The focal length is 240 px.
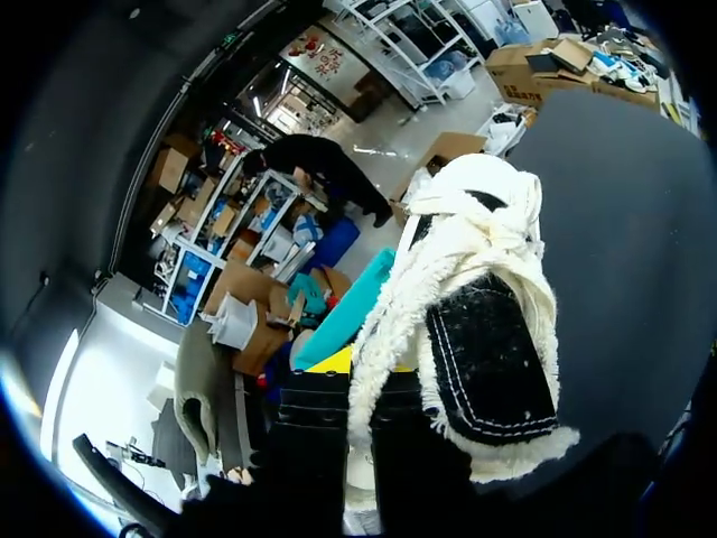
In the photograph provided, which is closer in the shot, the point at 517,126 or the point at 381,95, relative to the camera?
the point at 517,126

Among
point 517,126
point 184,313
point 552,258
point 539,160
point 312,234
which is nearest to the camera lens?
point 552,258

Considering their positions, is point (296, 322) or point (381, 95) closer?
point (296, 322)

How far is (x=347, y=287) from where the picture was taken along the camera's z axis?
192.5cm

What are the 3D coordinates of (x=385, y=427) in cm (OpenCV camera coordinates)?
(0.8, 5.2, 6.1)

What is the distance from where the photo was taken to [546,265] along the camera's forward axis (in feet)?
1.097

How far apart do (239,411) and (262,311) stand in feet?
2.868

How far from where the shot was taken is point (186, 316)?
245.8cm

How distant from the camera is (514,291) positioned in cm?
7.5

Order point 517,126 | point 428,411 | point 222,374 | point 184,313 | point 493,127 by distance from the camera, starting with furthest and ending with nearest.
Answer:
point 184,313
point 222,374
point 493,127
point 517,126
point 428,411

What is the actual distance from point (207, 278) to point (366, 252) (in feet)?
6.229

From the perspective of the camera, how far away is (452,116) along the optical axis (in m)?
2.196

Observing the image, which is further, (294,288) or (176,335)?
(176,335)

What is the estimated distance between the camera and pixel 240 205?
2.179m

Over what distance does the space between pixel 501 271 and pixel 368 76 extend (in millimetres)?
3634

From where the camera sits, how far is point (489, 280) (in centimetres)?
7.5

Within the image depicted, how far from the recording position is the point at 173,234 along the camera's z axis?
1926mm

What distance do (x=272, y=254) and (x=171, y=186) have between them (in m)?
1.344

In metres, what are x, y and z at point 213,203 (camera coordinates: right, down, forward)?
(-1.479, -0.597, 1.993)

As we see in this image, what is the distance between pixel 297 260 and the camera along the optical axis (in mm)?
2265

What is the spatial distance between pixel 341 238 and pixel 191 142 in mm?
1948

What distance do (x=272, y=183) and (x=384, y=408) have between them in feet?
8.015

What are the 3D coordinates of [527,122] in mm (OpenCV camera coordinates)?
(1088, -918, 1058)
